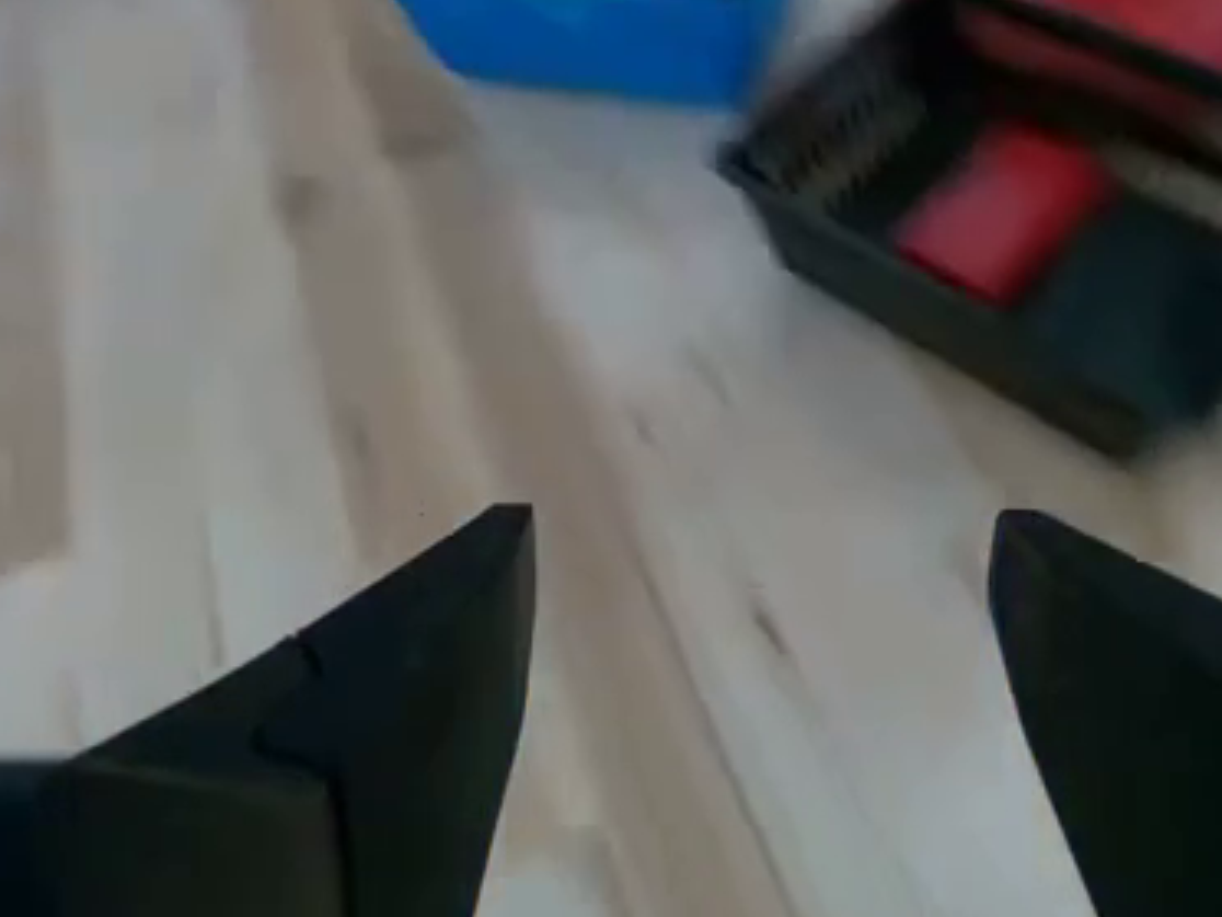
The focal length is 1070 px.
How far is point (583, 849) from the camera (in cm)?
26.2
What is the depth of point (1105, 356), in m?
0.297
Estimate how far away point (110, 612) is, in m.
0.321
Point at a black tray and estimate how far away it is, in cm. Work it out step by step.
Location: (878, 106)
Endpoints: (943, 355), (1127, 40)
Apparent size = sqrt((1127 - 943)^2 + (355 - 40)^2) = 365 px
Real size: about 11.1 cm
Depth = focal length * real size / apparent size = 1070 * 11.1 / 365 = 32.5 cm
